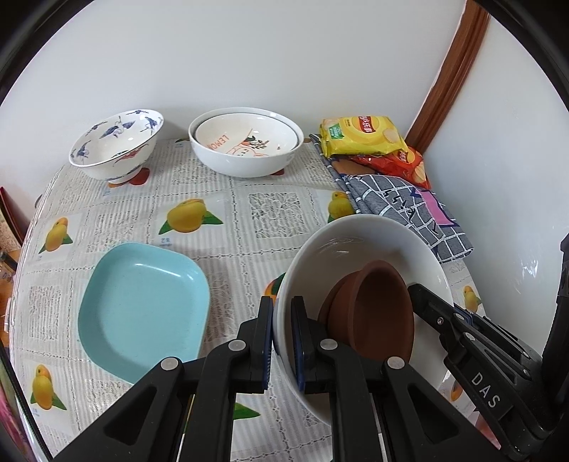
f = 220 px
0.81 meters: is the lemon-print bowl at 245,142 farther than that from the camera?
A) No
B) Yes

A

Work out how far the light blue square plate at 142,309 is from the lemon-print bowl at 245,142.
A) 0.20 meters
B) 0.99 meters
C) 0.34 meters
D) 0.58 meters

C

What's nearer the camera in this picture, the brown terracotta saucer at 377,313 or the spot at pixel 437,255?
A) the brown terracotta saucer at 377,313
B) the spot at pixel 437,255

A

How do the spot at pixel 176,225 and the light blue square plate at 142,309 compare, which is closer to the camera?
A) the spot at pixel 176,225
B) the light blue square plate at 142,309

B

